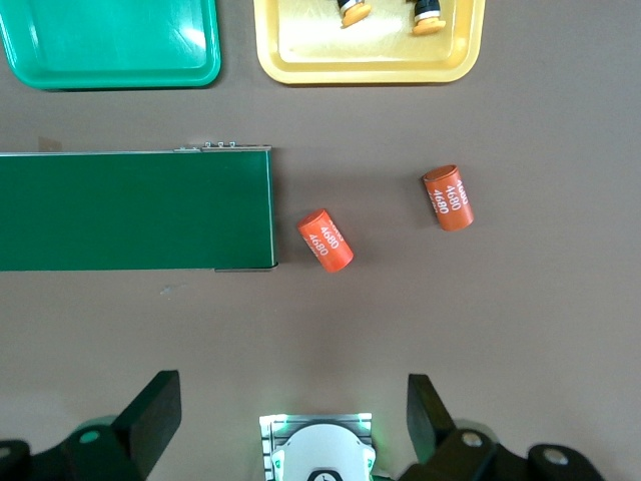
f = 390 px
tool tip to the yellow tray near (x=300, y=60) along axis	35 cm
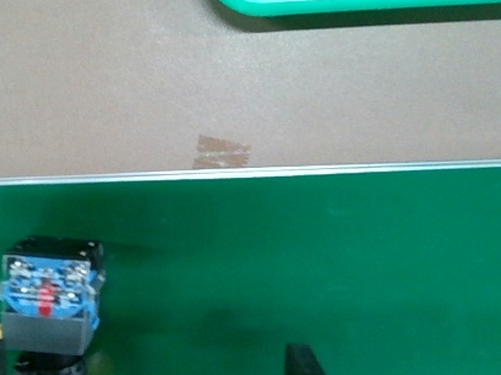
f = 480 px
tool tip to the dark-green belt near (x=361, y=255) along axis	4 cm
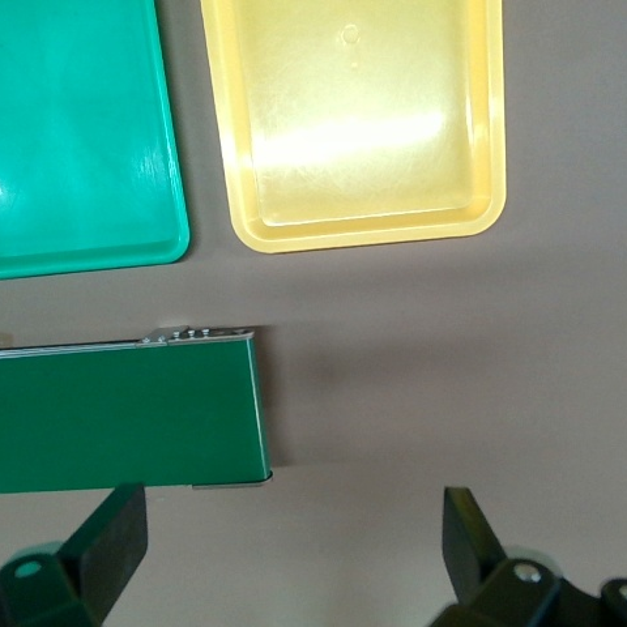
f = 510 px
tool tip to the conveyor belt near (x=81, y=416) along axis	34 cm
